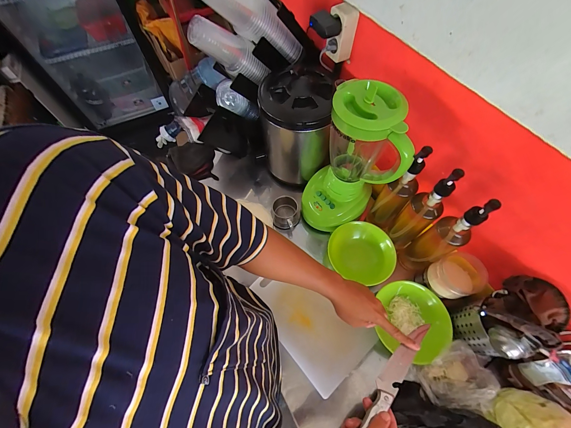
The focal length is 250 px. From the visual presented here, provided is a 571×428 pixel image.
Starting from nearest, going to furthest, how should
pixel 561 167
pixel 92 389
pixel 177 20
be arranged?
pixel 92 389
pixel 561 167
pixel 177 20

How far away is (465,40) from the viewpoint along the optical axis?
1.298 feet

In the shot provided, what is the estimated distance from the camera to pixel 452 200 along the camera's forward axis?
550 millimetres

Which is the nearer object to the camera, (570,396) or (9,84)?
(570,396)

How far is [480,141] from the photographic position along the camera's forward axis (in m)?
0.45

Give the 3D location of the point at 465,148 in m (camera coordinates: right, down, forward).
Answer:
(0.349, -0.127, 0.483)

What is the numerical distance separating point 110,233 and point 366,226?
60.8 centimetres

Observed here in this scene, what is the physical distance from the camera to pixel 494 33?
0.37 meters

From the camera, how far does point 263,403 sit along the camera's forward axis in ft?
1.10

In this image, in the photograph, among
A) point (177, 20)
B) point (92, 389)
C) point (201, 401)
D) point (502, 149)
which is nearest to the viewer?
point (92, 389)

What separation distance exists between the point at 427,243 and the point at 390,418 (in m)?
0.35

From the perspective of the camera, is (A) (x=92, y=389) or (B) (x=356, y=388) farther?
(B) (x=356, y=388)

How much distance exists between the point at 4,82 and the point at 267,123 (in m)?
1.14

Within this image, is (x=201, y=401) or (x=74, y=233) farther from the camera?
(x=201, y=401)

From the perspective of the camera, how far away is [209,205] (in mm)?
328

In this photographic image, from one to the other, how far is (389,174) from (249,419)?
475 millimetres

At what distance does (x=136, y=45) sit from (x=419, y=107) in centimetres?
141.3

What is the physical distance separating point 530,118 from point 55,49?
6.199ft

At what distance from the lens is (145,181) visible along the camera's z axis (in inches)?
8.82

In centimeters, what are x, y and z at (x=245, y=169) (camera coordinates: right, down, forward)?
(-14.4, -16.1, 90.2)

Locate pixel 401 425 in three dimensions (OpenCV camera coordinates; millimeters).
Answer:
(213, 390, 459)

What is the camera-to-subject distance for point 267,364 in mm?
383

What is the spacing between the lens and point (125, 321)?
0.18 metres
